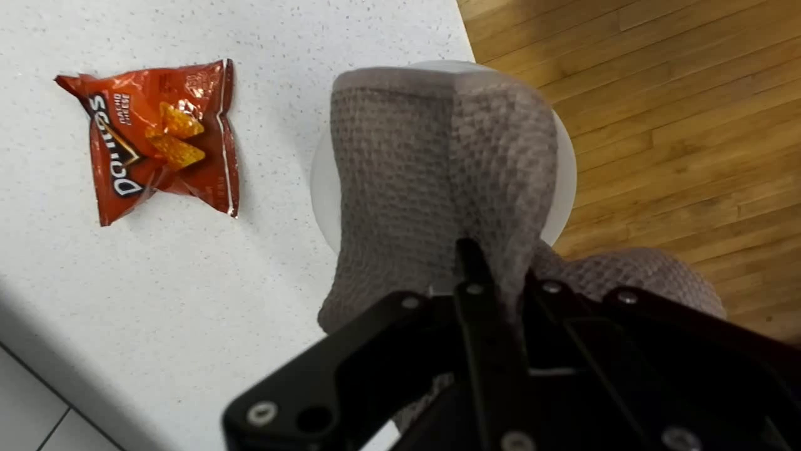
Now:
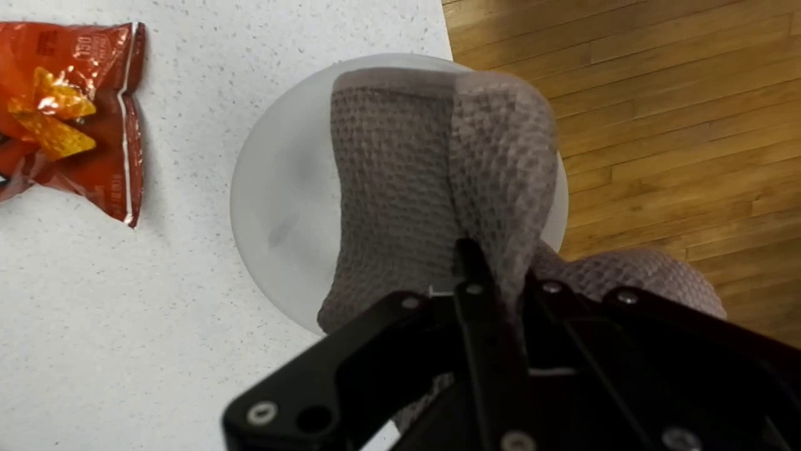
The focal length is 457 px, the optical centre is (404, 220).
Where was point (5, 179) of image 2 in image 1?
[142, 188]
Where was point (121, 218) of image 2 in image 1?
[225, 210]
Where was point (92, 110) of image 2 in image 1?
[202, 129]
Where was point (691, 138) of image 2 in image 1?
[732, 93]
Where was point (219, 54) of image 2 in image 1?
[288, 75]
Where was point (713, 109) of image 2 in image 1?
[754, 62]
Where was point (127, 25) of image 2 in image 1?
[219, 62]
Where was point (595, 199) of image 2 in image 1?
[636, 165]
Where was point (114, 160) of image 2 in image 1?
[218, 166]
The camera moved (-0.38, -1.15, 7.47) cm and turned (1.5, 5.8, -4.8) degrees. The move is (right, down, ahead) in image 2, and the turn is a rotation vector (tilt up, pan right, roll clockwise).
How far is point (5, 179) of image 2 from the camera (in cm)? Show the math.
Same point in image 1: (142, 188)
Lens distortion: small
Without the rotation = (142, 188) rotated by (-1.5, -5.8, 4.8) degrees = (81, 173)
Disparity in x = 81 − 5 = 76 px
Pixels from centre = 81 − 404 = -323 px
Depth = (focal length × move right − pixels from centre × move ahead) ÷ disparity = (457 × (-0.38) − (-323) × 7.47) ÷ 76 = (-173.66 − (-2412.81)) ÷ 76 = 2239.15 ÷ 76 = 29.5 cm
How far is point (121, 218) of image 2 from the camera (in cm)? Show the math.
Same point in image 1: (225, 210)
Lens distortion: small
Without the rotation = (225, 210) rotated by (-1.5, -5.8, 4.8) degrees = (170, 204)
Disparity in x = 170 − 121 = 49 px
Pixels from centre = 170 − 404 = -234 px
Depth = (focal length × move right − pixels from centre × move ahead) ÷ disparity = (457 × (-0.38) − (-234) × 7.47) ÷ 49 = (-173.66 − (-1747.98)) ÷ 49 = 1574.32 ÷ 49 = 32.1 cm
